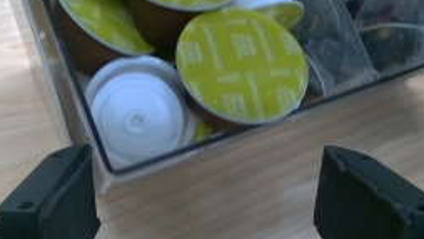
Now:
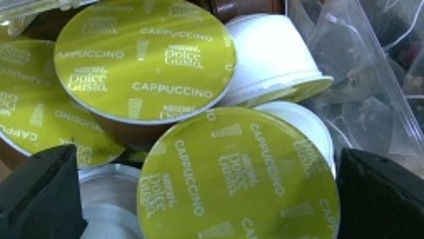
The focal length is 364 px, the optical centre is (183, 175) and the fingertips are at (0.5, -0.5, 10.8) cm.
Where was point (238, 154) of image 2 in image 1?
[244, 35]
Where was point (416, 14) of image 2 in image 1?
out of view
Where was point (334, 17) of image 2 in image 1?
out of view
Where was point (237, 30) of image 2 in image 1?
out of view
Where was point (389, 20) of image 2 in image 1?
out of view
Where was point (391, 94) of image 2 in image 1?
[345, 25]
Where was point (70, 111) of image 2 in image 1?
[117, 15]
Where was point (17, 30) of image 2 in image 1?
out of view
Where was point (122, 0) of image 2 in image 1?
out of view
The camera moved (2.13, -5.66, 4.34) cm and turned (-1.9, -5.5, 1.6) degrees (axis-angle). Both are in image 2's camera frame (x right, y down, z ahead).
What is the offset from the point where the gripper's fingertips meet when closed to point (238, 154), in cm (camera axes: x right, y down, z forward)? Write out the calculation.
Same point in image 1: (244, 35)
Lens distortion: small
With the camera's turn undone = (244, 35) rotated by (1.9, 5.5, -1.6) degrees = (277, 16)
Disparity in y = 16 − 154 = -138 px
Pixels from centre = 16 − 175 = -159 px
Depth = (focal length × move down − pixels from centre × move ahead) ÷ disparity = (364 × (-5.66) − (-159) × 4.34) ÷ (-138) = (-2060.24 − (-690.06)) ÷ (-138) = -1370.18 ÷ (-138) = 9.9 cm
Right of the camera = (x − centre x) × depth ÷ focal length = (238 − 183) × 9.9 ÷ 364 = 1.5 cm
Down from the camera = (y − centre y) × depth ÷ focal length = (154 − 175) × 9.9 ÷ 364 = -0.6 cm
From the fingertips = (right, down, depth) − fingertips = (1.5, -0.6, 9.9) − (0.5, -0.5, 10.8) = (1.0, -0.1, -0.9) cm
Between the fingers? yes
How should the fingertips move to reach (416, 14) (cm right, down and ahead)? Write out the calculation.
Same point in image 1: out of view, so can't triangulate
Depth ≈ 16.1 cm
Right of the camera = (x − centre x) × depth ÷ focal length = (416 − 183) × 16.1 ÷ 364 = 10.3 cm
Down from the camera = (y − centre y) × depth ÷ focal length = (14 − 175) × 16.1 ÷ 364 = -7.1 cm
From the fingertips = (right, down, depth) − fingertips = (10.3, -7.1, 16.1) − (0.5, -0.5, 10.8) = (9.8, -6.6, 5.3) cm
Between the fingers? no
